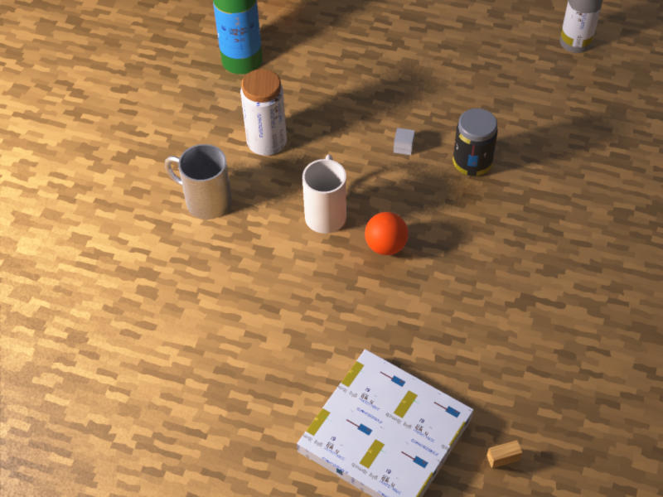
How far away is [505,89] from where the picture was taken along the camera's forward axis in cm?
195.9

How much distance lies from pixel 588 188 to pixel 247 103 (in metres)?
0.59

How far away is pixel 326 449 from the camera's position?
60.47 inches

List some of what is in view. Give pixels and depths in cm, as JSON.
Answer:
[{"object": "box", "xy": [384, 430], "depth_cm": 155.1}, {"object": "block", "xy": [504, 454], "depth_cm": 153.1}]

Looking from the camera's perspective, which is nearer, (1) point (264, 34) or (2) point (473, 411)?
(2) point (473, 411)

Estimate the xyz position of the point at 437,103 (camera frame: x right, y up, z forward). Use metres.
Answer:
(0.190, 0.258, 1.941)

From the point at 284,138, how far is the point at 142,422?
0.56 m

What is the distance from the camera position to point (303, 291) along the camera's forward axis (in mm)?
1721

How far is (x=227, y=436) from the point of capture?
1582mm

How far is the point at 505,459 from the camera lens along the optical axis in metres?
1.53

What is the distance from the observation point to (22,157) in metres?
1.89

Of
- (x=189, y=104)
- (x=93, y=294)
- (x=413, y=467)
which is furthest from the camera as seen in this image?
(x=189, y=104)

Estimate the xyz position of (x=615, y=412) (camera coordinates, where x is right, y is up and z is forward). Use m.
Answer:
(0.416, -0.240, 1.594)

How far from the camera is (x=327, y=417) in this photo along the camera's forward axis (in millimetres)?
1564

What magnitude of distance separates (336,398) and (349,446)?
7.6cm

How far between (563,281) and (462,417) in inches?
12.22

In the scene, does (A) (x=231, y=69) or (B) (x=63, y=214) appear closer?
(B) (x=63, y=214)

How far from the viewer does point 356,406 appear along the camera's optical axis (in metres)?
1.57
